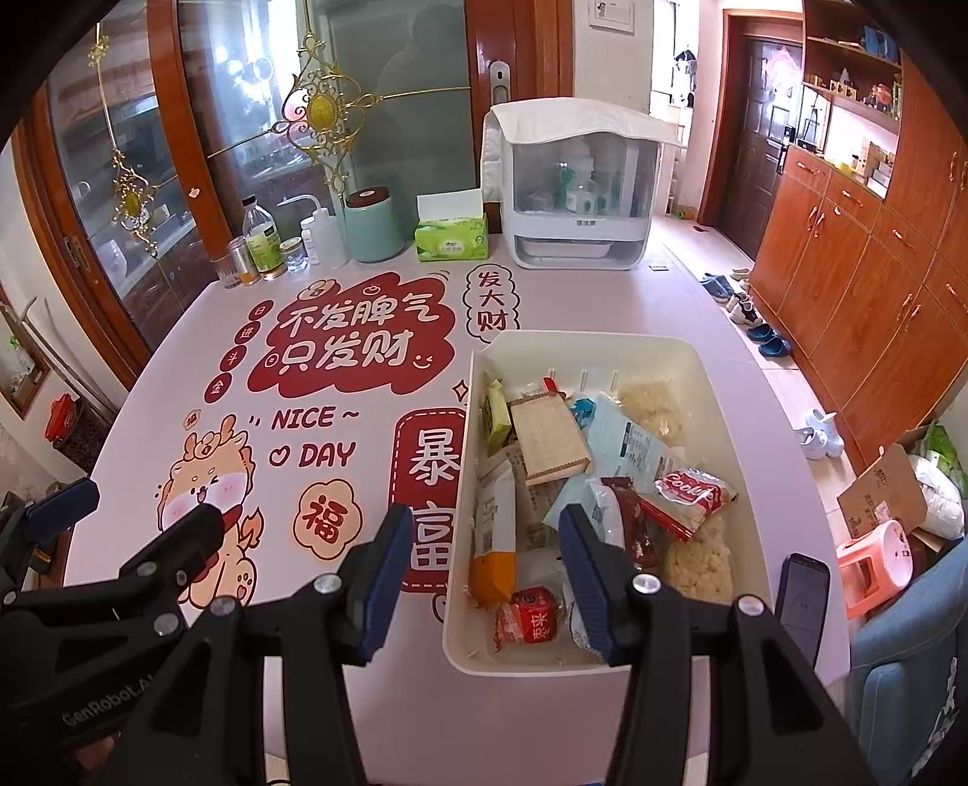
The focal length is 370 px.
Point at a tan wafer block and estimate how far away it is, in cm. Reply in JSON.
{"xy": [548, 442], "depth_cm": 31.9}
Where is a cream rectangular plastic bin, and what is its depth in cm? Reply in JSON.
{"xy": [696, 363], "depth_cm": 34.7}
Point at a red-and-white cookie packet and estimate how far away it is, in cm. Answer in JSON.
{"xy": [687, 496], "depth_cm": 26.1}
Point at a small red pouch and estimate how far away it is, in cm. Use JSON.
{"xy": [530, 620], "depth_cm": 25.3}
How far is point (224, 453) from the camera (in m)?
0.401
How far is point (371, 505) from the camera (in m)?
0.356
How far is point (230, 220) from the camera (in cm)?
63.4
